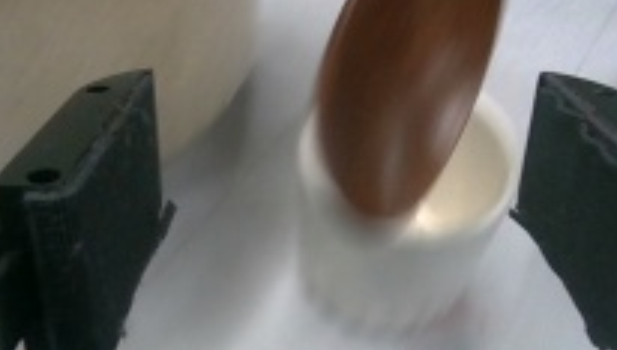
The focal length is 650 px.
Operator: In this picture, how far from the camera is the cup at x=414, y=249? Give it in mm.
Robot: 179 millimeters.
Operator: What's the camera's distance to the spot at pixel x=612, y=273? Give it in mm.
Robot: 91 millimeters.
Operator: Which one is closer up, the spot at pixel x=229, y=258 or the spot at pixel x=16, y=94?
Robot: The spot at pixel x=16, y=94.
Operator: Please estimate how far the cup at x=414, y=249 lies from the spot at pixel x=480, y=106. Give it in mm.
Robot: 52 millimeters.
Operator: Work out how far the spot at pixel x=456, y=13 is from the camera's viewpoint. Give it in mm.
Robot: 145 millimeters.
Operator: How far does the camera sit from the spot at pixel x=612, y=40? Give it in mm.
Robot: 324 millimeters.
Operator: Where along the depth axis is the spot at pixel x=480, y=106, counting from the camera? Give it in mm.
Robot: 200 millimeters.
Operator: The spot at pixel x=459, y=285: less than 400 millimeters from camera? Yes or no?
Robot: Yes.
